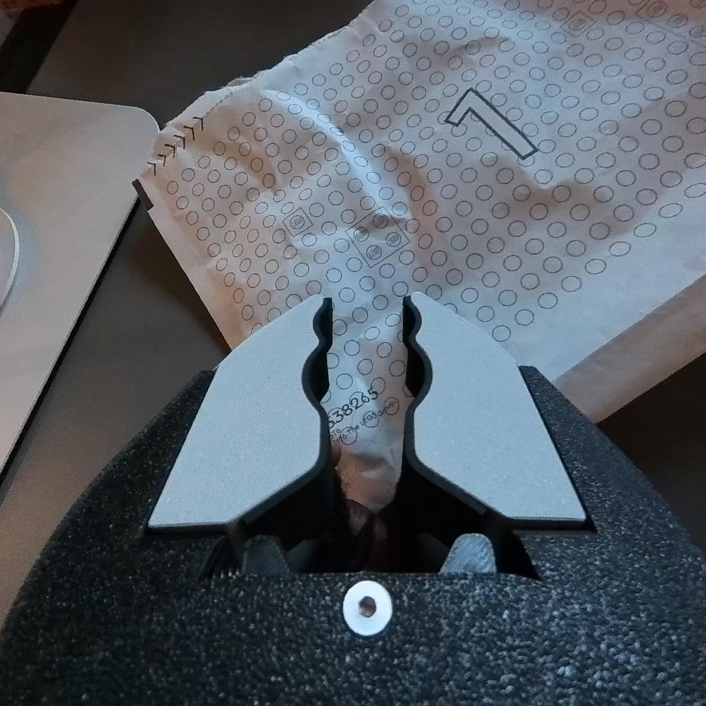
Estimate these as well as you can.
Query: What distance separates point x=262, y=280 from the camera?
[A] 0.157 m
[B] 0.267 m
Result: [A] 0.157 m
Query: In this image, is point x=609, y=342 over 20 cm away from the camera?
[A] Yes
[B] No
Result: [B] No
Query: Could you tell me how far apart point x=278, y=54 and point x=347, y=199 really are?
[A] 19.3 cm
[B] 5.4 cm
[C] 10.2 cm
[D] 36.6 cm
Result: [C] 10.2 cm
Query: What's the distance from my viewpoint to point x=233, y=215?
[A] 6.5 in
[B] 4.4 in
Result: [A] 6.5 in
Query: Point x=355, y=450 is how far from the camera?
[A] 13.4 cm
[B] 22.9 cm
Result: [A] 13.4 cm
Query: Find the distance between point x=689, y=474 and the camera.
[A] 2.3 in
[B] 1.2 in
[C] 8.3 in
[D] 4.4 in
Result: [D] 4.4 in
